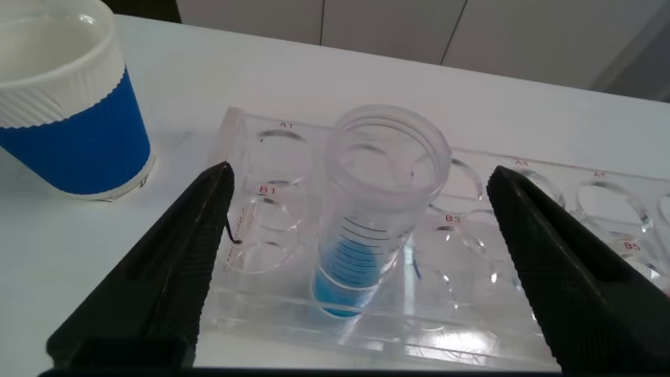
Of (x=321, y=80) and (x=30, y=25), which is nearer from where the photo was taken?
(x=30, y=25)

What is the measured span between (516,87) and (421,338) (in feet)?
0.80

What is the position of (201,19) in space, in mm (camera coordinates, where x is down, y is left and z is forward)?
(-455, 345, 910)

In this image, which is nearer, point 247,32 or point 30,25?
point 30,25

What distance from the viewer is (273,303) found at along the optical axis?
0.576ft

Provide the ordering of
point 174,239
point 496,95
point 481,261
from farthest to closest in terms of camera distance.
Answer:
point 496,95
point 481,261
point 174,239

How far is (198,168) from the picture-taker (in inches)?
8.70

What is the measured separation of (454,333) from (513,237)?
0.300ft

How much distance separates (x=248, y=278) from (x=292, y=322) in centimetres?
3.3

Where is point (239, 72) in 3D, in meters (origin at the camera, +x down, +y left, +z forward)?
(-0.095, 0.074, 0.280)

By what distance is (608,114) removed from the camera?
292mm

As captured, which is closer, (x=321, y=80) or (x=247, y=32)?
(x=321, y=80)

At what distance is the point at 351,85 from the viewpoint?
0.926 feet

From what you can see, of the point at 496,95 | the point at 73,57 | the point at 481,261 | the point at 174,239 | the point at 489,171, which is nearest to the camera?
the point at 174,239

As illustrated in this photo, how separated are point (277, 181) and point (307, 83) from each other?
159mm

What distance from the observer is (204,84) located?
0.879ft

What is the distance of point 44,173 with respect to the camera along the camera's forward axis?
0.571 feet

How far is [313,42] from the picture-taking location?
1055 millimetres

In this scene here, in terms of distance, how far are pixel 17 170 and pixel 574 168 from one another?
1.248ft

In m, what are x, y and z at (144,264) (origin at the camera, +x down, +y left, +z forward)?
(0.018, 0.042, 0.077)

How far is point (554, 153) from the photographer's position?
25.9 cm

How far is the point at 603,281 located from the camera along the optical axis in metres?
0.08

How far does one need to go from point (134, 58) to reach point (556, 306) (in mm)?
324
